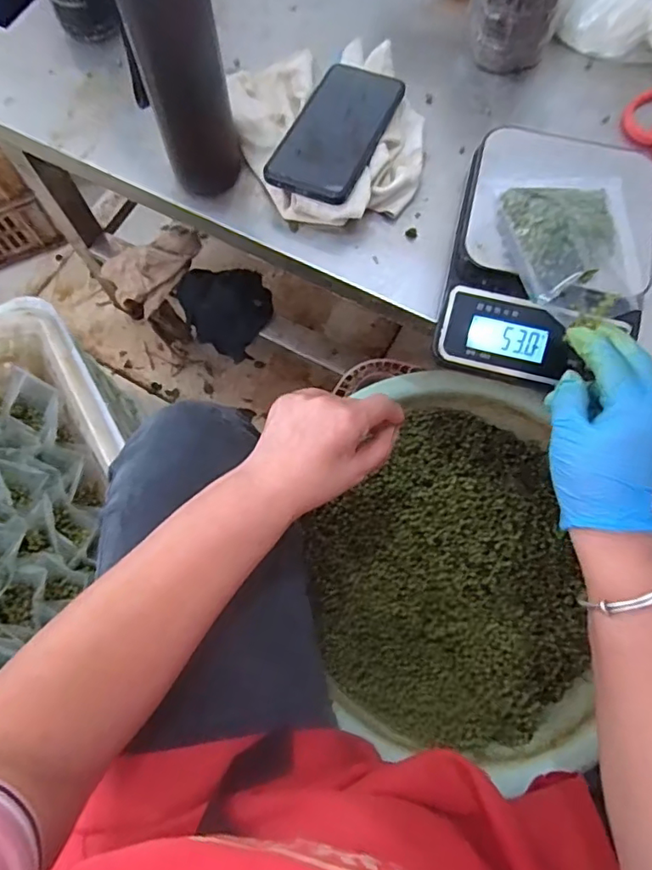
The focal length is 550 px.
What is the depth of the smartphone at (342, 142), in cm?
50.1
